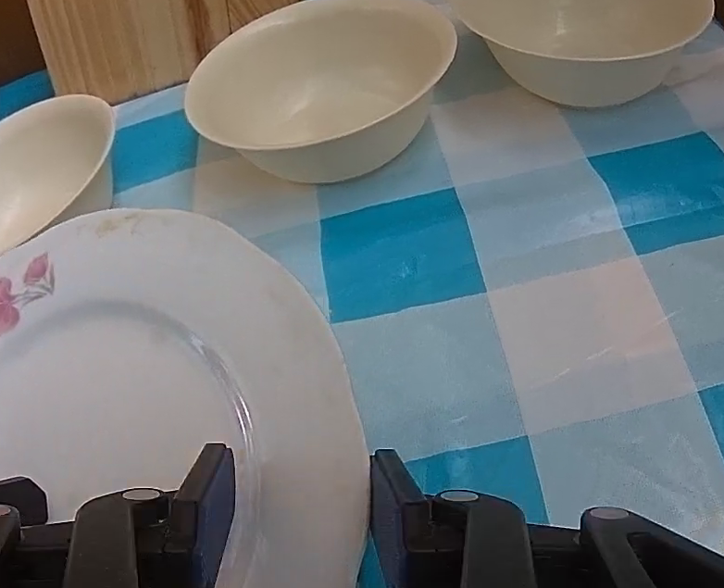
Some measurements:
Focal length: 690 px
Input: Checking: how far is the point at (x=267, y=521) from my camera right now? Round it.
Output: Around 13 centimeters.
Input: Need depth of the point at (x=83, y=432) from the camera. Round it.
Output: Somewhere near 17 centimeters.
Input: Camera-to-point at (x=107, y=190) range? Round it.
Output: It's roughly 29 centimeters from the lens.
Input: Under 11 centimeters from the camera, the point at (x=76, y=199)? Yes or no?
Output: No.
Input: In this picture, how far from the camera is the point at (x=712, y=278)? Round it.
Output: That's 22 centimeters.
